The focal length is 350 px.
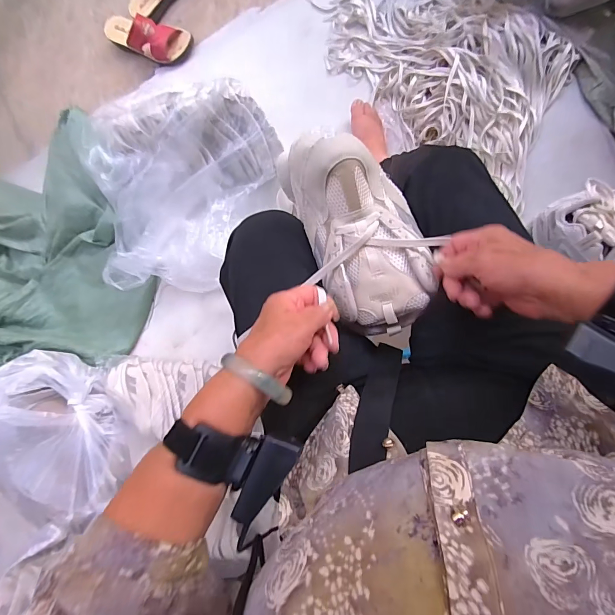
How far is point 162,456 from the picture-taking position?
10.43 inches

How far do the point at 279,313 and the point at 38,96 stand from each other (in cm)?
114.6

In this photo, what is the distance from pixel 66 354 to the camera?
900mm

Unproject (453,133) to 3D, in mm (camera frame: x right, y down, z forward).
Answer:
(303, -360, 705)

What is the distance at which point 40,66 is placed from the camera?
1008 millimetres

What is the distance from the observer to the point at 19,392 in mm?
695

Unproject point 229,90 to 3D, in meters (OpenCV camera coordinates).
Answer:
(-0.147, -0.421, 0.698)

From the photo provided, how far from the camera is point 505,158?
27.01 inches

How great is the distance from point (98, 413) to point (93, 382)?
75 mm

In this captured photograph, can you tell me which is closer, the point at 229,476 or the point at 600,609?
the point at 600,609

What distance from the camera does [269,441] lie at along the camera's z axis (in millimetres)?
280

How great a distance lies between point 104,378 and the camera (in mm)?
821

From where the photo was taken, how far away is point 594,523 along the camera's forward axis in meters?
0.164

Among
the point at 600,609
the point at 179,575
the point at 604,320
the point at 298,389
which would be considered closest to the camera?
the point at 600,609

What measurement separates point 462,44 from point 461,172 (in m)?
0.532

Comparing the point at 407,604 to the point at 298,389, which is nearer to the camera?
the point at 407,604

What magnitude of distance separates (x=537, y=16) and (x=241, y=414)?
0.930 meters

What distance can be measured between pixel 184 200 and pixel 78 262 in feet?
1.205

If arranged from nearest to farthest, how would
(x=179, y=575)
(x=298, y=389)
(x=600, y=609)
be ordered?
1. (x=600, y=609)
2. (x=179, y=575)
3. (x=298, y=389)

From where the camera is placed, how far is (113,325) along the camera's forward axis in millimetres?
922

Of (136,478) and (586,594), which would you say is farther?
(136,478)

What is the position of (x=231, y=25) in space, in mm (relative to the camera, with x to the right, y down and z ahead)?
(-179, -685, 872)

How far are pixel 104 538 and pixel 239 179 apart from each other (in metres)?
0.714
